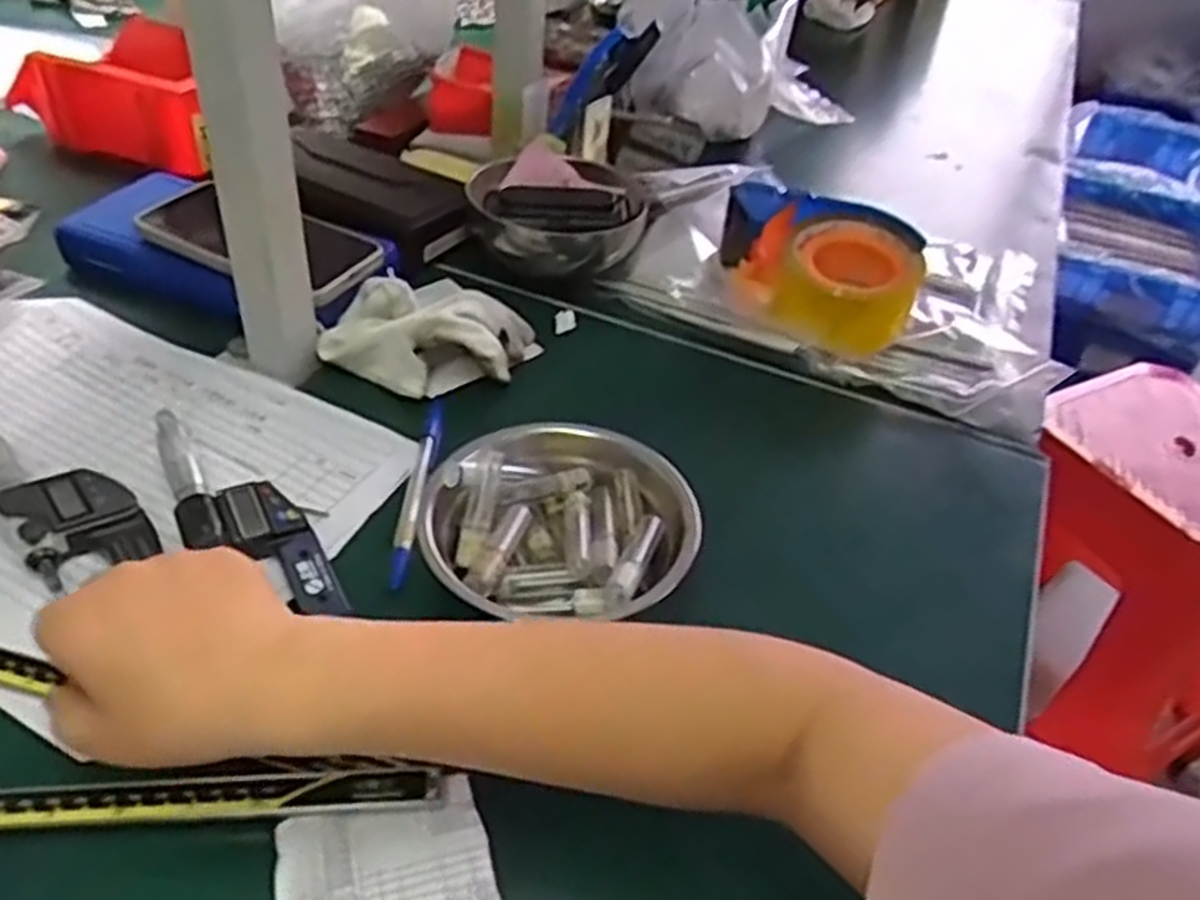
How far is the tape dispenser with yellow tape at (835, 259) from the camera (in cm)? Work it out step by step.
Opposite edges: (720, 247), (917, 297)
Physical size across the line of sight: about 13.9 cm
Apparent size = sqrt((917 - 720)^2 + (297 - 247)^2) = 203 px
Focal length: about 910 px
Depth = focal length * physical size / apparent size = 910 * 13.9 / 203 = 62.3 cm
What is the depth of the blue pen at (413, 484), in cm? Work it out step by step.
Opposite edges: (439, 401), (390, 590)
Physical size across the line of sight: about 10.5 cm
Apparent size = sqrt((439 - 390)^2 + (590 - 401)^2) = 195 px
Depth = focal length * physical size / apparent size = 910 * 10.5 / 195 = 49.0 cm
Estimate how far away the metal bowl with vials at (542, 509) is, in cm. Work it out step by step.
Opposite edges: (415, 529), (703, 527)
Physical size across the line of sight: about 14.0 cm
Apparent size = sqrt((703 - 415)^2 + (529 - 527)^2) = 288 px
Depth = focal length * physical size / apparent size = 910 * 14.0 / 288 = 44.2 cm
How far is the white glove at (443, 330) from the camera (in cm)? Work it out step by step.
Opposite edges: (360, 287), (534, 356)
Physical size across the line of sight: about 11.7 cm
Apparent size = sqrt((534 - 360)^2 + (356 - 287)^2) = 187 px
Depth = focal length * physical size / apparent size = 910 * 11.7 / 187 = 56.9 cm
